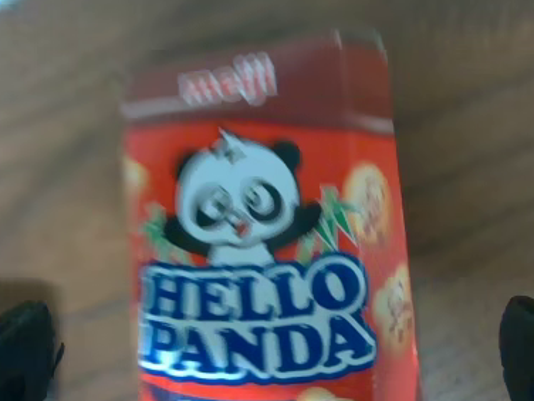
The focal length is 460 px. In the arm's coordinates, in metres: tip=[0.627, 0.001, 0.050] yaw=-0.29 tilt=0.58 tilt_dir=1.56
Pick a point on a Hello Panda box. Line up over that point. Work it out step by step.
Hello Panda box: at (276, 330)
Spot straight below the gripper: (278, 323)
Gap right in the image: about -0.001 m
Gap up in the image: about -0.001 m
Image right, in the arm's axes = (cos(yaw), sin(yaw)) = (cos(-0.29), sin(-0.29)) = (0.958, -0.286)
Image up, in the arm's axes = (-sin(yaw), cos(yaw)) = (0.286, 0.958)
Move = gap right * image right + gap up * image up = -0.001 * (0.958, -0.286) + (-0.001) * (0.286, 0.958) = (-0.001, -0.001) m
Goal = tip + move = (0.627, 0.001) + (-0.001, -0.001) = (0.626, 0.000) m
Length of the move = sqrt((-0.001)^2 + (-0.001)^2) = 0.001 m
Lined up before moving (within 0.02 m)? 0.001 < 0.02, so yes
